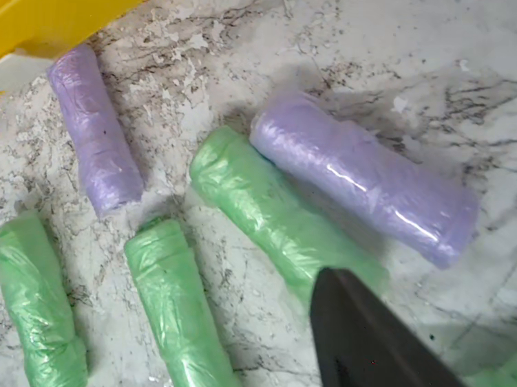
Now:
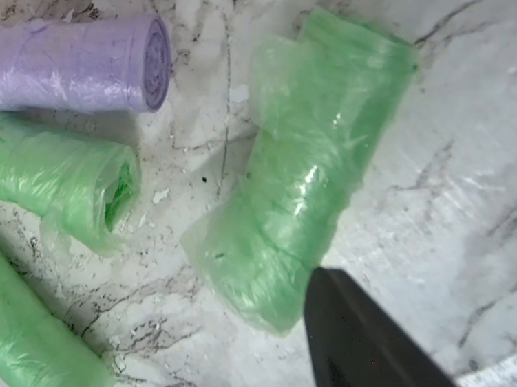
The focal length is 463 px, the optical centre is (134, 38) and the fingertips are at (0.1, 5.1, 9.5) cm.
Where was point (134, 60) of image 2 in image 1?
[463, 229]
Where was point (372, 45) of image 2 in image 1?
out of view
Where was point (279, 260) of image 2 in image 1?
out of view
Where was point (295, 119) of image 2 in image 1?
out of view
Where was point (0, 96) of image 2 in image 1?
[304, 167]
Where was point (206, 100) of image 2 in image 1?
[473, 280]
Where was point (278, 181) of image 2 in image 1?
out of view
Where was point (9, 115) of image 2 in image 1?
[285, 178]
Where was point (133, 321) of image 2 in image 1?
out of view
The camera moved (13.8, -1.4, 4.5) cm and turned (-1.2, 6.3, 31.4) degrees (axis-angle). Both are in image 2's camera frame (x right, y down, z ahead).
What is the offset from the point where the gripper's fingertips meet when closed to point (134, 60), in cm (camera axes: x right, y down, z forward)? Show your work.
In image 1: (463, 229)
Lens distortion: small
Without the rotation = (463, 229) rotated by (1.2, -6.3, -31.4) degrees = (436, 34)
Parallax in x = 436 - 134 = 302 px
Pixels from centre = 436 - 134 = 302 px
Depth = (focal length × move right - pixels from centre × move ahead) / parallax = (463 × 13.8 - 302 × 4.5) / 302 = (6389.4 - 1359) / 302 = 5030.4 / 302 = 16.7 cm
Right of the camera = (x - centre x) × depth / focal length = (134 - 134) × 16.7 / 463 = 0.0 cm
Down from the camera = (y - centre y) × depth / focal length = (60 - 38) × 16.7 / 463 = 0.8 cm
Offset = (right, down, depth) - fingertips = (0.0, 0.8, 16.7) - (0.1, 5.1, 9.5) = (-0.1, -4.3, 7.2) cm
Would the fingertips close on that exact spot? no
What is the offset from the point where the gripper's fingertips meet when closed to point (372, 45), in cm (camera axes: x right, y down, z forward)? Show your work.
In image 1: out of view, so can't triangulate
Depth ≈ 13.9 cm
Right of the camera = (x - centre x) × depth / focal length = (372 - 134) × 13.9 / 463 = 7.1 cm
Down from the camera = (y - centre y) × depth / focal length = (45 - 38) × 13.9 / 463 = 0.2 cm
Offset = (right, down, depth) - fingertips = (7.1, 0.2, 13.9) - (0.1, 5.1, 9.5) = (7.0, -4.9, 4.4) cm
Would the fingertips close on that exact spot? no
